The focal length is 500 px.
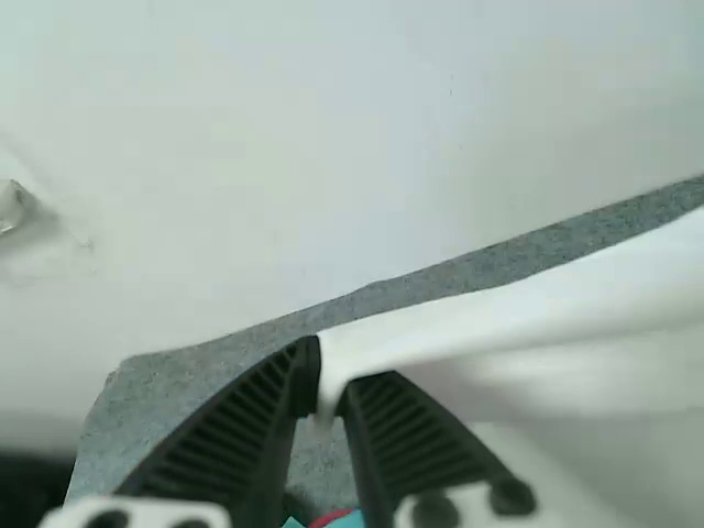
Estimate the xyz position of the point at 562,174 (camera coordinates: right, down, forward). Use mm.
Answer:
(203, -87, 476)

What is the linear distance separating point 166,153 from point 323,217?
15.4 centimetres

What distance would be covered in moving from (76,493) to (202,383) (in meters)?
0.172

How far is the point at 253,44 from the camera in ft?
1.222

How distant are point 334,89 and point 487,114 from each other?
0.134 metres

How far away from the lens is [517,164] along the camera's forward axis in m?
0.465

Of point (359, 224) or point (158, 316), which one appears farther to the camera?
point (158, 316)

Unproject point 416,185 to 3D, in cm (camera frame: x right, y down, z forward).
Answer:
(6.3, -7.6, 47.4)

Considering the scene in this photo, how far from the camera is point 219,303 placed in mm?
565

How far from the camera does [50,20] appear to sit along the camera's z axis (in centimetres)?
34.5

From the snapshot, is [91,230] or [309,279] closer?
[91,230]

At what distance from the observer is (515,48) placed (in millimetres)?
393

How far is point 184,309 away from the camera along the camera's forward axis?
0.568 metres

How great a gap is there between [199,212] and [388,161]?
7.32 inches

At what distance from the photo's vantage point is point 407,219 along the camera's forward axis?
0.501 m

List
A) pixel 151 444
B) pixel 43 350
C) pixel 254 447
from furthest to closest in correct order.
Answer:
1. pixel 43 350
2. pixel 151 444
3. pixel 254 447

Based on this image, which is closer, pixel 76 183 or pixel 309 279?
pixel 76 183

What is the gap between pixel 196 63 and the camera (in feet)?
1.237

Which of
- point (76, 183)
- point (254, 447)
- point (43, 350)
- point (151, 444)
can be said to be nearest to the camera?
point (254, 447)

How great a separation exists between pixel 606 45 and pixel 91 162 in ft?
1.424

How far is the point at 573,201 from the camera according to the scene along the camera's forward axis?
50.0cm

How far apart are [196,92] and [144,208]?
5.13 inches

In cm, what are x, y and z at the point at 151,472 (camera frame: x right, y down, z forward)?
(-3.3, 3.4, 8.3)
